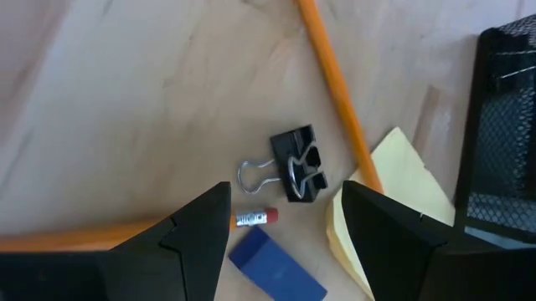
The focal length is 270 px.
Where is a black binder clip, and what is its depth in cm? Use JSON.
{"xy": [296, 155], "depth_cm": 12.7}
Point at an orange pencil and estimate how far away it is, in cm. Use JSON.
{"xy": [319, 40], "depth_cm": 13.3}
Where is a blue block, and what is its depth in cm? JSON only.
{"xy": [261, 259], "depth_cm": 12.1}
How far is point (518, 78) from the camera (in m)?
0.156
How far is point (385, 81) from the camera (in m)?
0.152
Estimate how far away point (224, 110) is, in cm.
12.3
